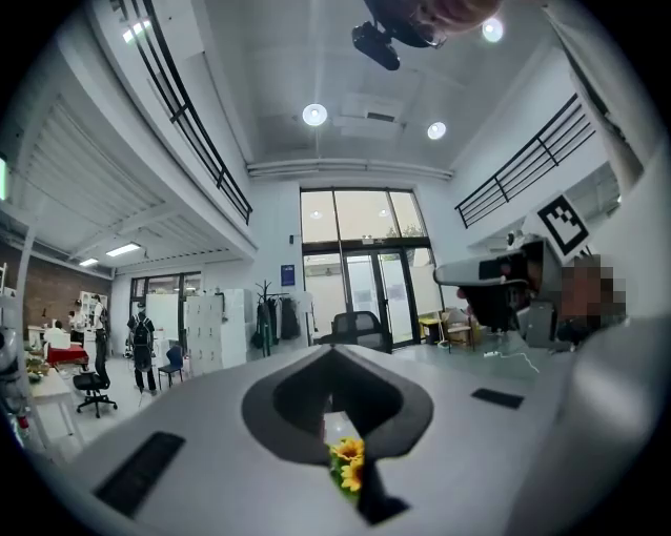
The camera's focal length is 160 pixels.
Which of the two, the surface at (347,134) or the surface at (422,164), is further from the camera? -> the surface at (422,164)
Quick one: depth of the surface at (343,212)? -> about 4.00m
Can you measure the surface at (422,164) to the surface at (217,232)? -> about 5.64m
Along the viewing direction, how far away is the surface at (382,251)? -> about 3.85m
the depth at the surface at (429,239)? -> about 3.98m
How far away does the surface at (217,232) sit from the point where this was shot? -> about 1.92m
Is it more than 2m from the camera to the surface at (440,212)? -> yes
